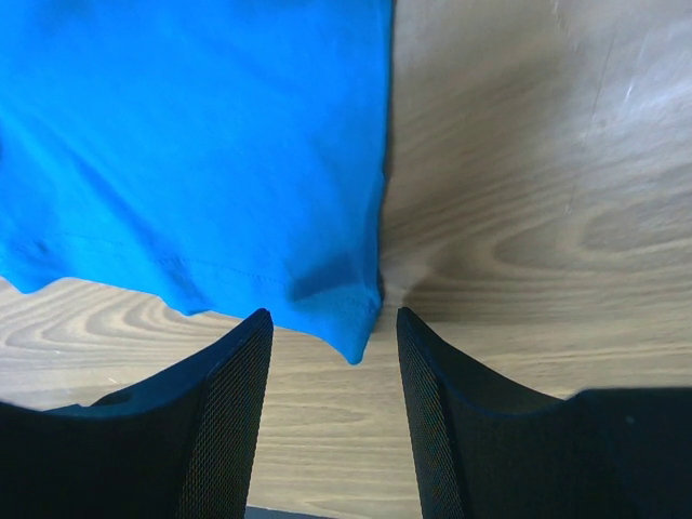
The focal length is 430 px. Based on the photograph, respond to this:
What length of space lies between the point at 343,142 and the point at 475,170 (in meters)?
0.036

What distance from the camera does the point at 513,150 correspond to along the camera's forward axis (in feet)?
0.350

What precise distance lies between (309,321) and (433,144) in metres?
0.083

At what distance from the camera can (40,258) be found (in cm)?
18.8

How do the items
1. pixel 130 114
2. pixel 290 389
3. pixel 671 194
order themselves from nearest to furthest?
pixel 671 194, pixel 130 114, pixel 290 389

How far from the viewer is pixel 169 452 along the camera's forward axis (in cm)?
6.6

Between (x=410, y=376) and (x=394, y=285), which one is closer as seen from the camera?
(x=410, y=376)

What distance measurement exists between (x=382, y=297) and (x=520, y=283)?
4.5 centimetres

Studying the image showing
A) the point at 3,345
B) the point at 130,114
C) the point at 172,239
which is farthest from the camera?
the point at 3,345

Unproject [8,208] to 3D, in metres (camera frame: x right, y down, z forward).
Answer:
(-0.143, -0.023, 0.178)

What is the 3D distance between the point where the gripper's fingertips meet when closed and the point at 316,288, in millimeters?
13

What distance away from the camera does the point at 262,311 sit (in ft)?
0.474

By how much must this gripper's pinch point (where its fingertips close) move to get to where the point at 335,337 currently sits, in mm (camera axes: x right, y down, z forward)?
(1, 9, 12)

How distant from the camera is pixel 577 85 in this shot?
0.094 metres

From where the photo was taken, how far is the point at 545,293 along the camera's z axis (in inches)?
5.06

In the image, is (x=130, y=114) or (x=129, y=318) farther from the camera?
(x=129, y=318)

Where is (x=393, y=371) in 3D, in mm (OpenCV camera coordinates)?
(18, 43, 170)

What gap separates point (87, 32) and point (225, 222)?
0.216ft

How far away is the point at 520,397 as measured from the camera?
73 millimetres

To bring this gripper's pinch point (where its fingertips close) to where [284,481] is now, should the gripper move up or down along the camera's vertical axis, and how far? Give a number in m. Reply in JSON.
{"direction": "down", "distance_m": 0.117}

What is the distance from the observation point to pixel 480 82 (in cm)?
9.9

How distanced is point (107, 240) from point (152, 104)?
7.0 cm

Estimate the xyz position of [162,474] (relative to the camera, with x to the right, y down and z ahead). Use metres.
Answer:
(-0.028, 0.032, 0.063)

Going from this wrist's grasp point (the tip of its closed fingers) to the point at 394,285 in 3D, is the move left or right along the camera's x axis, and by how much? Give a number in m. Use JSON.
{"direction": "right", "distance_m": 0.021}

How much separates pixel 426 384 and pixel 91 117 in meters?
0.131

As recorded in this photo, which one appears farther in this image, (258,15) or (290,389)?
(290,389)

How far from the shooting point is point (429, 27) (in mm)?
96
